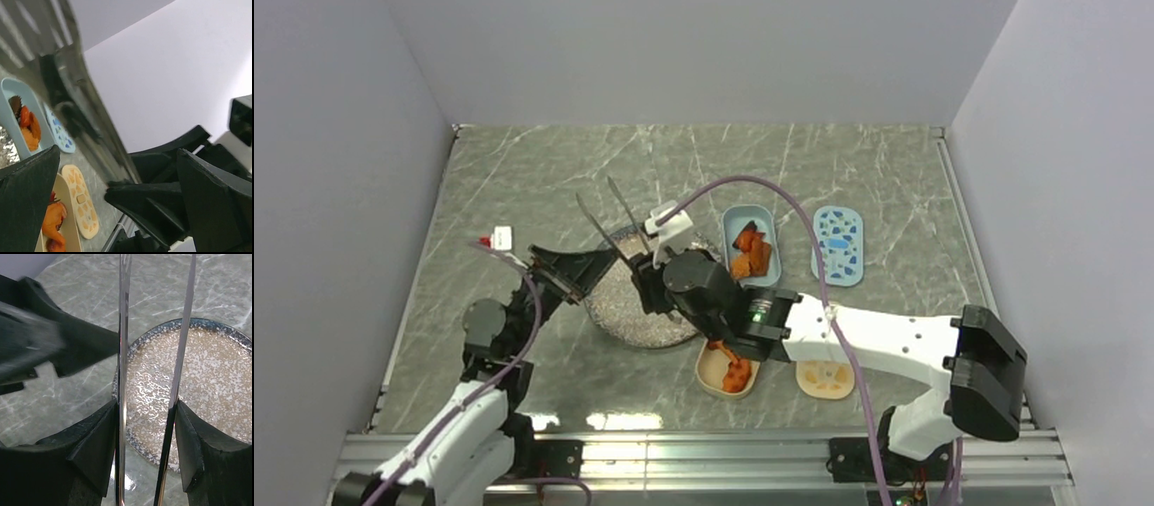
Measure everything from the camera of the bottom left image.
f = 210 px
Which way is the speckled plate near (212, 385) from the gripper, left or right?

I'm going with right.

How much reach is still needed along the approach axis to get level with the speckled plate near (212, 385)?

13.8 cm in the pointing direction.

